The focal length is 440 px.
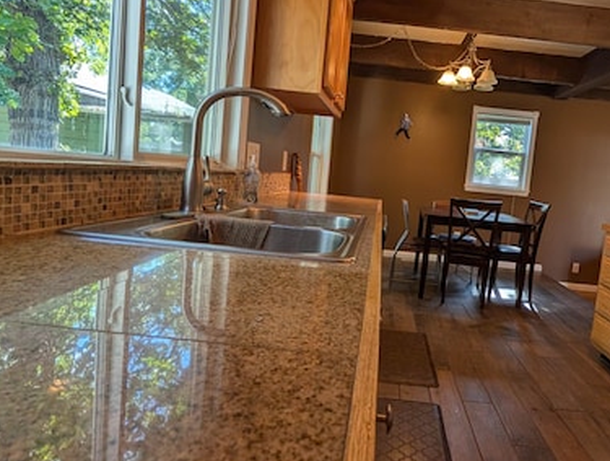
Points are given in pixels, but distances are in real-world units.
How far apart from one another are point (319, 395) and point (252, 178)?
170cm

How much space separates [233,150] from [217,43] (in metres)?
0.47

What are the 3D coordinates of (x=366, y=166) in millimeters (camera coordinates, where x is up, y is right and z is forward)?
(827, 833, 5499)

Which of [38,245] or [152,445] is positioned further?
[38,245]

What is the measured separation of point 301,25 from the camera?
76.6 inches

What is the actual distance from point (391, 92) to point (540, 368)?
12.7ft

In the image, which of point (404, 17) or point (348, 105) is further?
point (348, 105)

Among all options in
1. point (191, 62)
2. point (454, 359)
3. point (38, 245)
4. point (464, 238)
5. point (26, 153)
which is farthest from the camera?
point (464, 238)

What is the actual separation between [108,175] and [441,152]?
4.76 metres

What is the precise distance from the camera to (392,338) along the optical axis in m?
2.88

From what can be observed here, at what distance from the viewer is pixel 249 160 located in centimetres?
223

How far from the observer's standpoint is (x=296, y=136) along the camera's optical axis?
3376mm

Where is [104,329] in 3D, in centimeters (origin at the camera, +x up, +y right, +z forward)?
(-10, -20, 51)

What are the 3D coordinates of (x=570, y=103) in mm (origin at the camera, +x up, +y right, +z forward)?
(1612, 3368, 4908)

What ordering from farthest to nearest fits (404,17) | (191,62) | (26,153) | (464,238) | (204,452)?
1. (464,238)
2. (404,17)
3. (191,62)
4. (26,153)
5. (204,452)

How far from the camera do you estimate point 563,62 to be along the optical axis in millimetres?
4193

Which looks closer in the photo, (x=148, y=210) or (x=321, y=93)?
(x=148, y=210)

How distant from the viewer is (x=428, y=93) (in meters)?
5.22

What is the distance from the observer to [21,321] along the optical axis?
530mm

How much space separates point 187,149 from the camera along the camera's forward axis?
1856mm

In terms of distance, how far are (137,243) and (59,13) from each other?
0.58 meters

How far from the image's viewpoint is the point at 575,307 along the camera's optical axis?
3751 mm

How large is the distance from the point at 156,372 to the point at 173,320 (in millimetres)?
131
